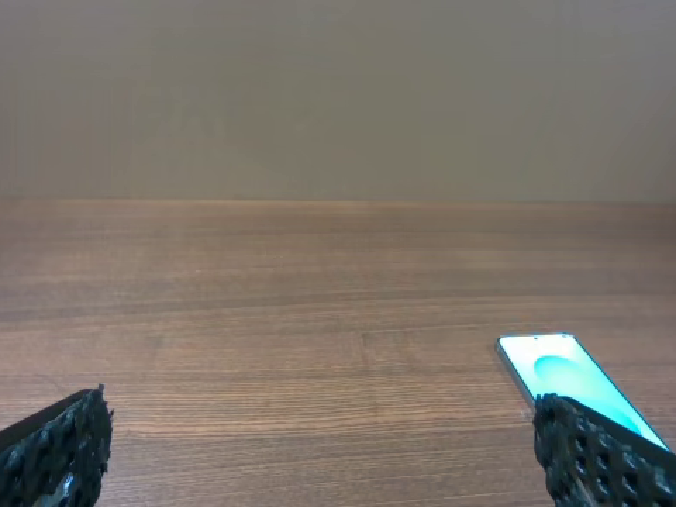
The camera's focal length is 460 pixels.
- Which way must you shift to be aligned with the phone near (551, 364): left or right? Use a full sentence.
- Relative to the end effector, the phone near (551, 364) falls on the right.
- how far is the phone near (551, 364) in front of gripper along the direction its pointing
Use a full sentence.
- Along the tool axis, the phone near (551, 364) sits beyond the tool tip by 21.3cm.
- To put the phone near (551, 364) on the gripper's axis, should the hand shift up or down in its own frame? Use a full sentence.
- In the gripper frame, pointing straight at the phone near (551, 364) requires the gripper to move down.
